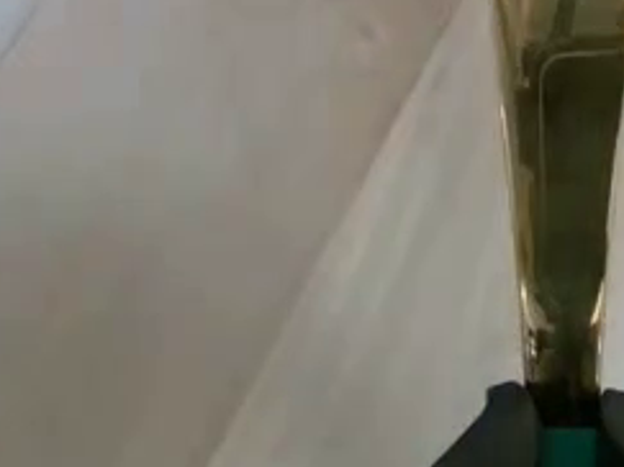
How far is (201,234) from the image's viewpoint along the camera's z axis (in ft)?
0.373

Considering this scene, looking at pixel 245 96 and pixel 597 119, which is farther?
pixel 245 96

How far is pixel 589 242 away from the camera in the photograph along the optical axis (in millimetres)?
96

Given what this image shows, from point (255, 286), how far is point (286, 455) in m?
0.024

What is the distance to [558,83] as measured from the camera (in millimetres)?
94

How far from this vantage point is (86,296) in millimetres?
109

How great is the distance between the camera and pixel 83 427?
0.109 meters

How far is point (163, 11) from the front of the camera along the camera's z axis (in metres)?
0.114

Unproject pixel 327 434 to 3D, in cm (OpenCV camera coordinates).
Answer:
(0.2, 2.8, 11.7)

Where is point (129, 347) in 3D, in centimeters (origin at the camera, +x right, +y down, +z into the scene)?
(-2.3, 1.5, 11.1)

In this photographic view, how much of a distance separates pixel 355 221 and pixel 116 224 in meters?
0.032

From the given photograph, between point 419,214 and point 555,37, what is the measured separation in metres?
0.037

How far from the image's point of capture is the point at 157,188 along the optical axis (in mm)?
112

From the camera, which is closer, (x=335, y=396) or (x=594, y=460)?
(x=594, y=460)

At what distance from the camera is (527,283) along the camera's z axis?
3.85 inches

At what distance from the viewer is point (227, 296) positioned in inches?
4.50

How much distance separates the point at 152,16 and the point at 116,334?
0.041m

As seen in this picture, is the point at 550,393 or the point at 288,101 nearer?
the point at 550,393

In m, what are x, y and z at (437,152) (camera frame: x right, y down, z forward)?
(0.019, -0.012, 0.124)
